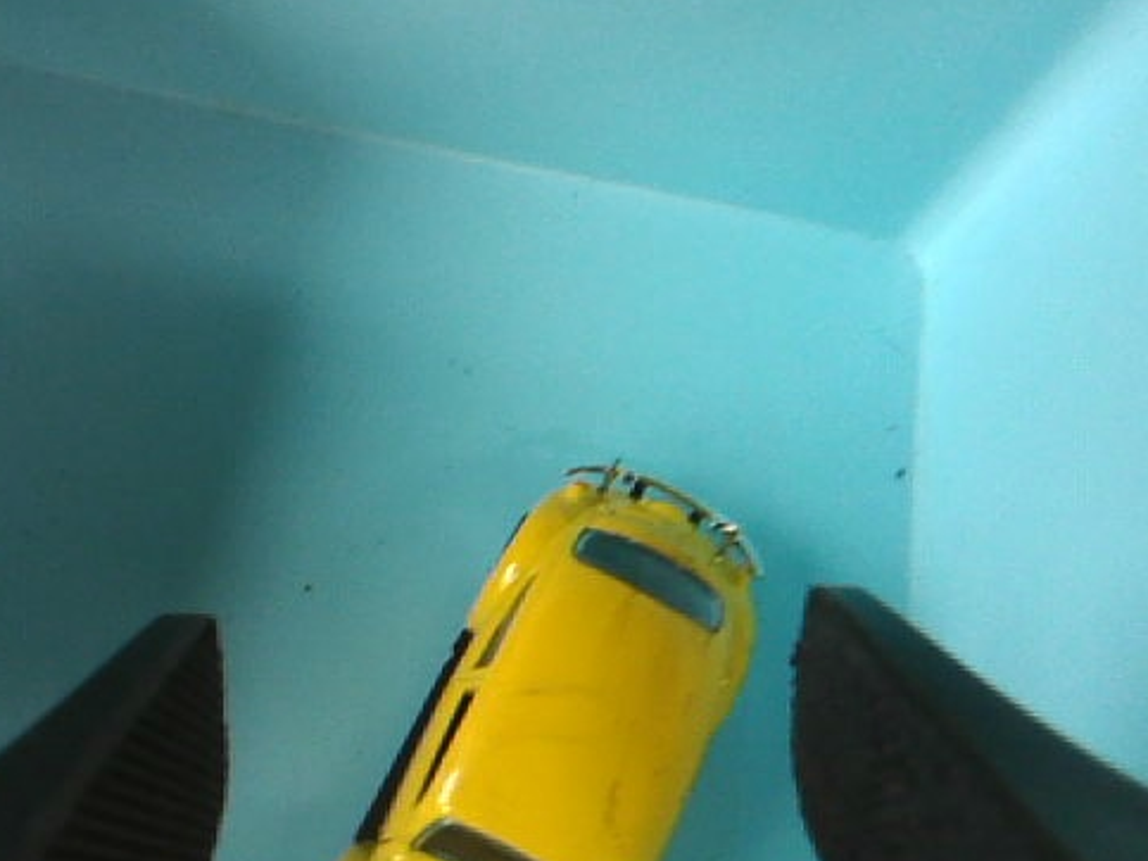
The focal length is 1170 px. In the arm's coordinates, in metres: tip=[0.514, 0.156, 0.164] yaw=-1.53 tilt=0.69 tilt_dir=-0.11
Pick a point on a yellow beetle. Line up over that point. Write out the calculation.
Yellow beetle: pixel (576, 743)
Where the gripper would land: (465, 739)
Error right in the picture ≈ 0.017 m
Error up in the picture ≈ -0.001 m
Picture right, in the arm's axes = (cos(yaw), sin(yaw)) = (cos(-1.53), sin(-1.53)) = (0.041, -0.999)
Picture up, in the arm's axes = (-sin(yaw), cos(yaw)) = (0.999, 0.041)
Move = error right * picture right + error up * picture up = 0.017 * (0.041, -0.999) + (-0.001) * (0.999, 0.041) = (0.000, -0.017) m
New position = tip + move = (0.514, 0.156) + (0.000, -0.017) = (0.514, 0.139) m
Distance to move = sqrt(0.000^2 + (-0.017)^2) = 0.017 m
Already lined up (within 0.02 m)? 0.017 < 0.02, so yes
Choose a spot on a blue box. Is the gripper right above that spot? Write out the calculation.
Blue box: pixel (329, 288)
Where the gripper would land: (465, 739)
Error right in the picture ≈ -0.028 m
Error up in the picture ≈ 0.087 m
Picture right, in the arm's axes = (cos(yaw), sin(yaw)) = (cos(-1.53), sin(-1.53)) = (0.041, -0.999)
Picture up, in the arm's axes = (-sin(yaw), cos(yaw)) = (0.999, 0.041)
Move = error right * picture right + error up * picture up = -0.028 * (0.041, -0.999) + 0.087 * (0.999, 0.041) = (0.086, 0.032) m
New position = tip + move = (0.514, 0.156) + (0.086, 0.032) = (0.600, 0.188) m
Distance to move = sqrt(0.086^2 + 0.032^2) = 0.092 m
Lined up (within 0.02 m)? 0.092 >= 0.02, so no
